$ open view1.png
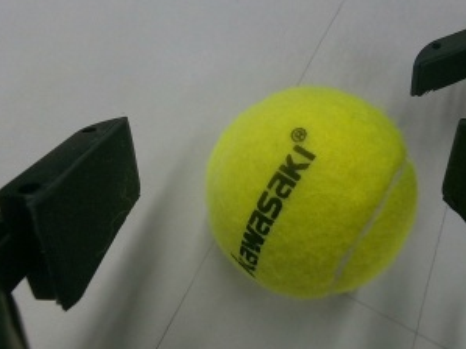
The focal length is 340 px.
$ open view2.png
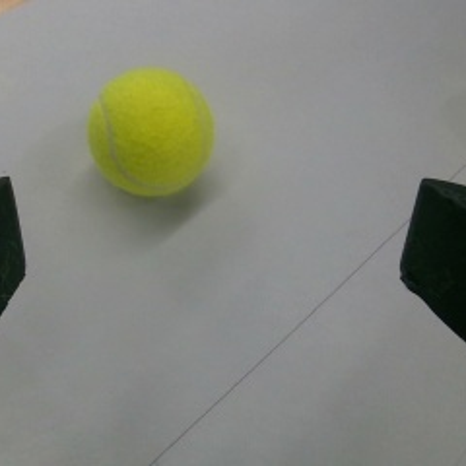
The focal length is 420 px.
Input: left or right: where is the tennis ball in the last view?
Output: left
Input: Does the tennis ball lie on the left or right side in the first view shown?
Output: right
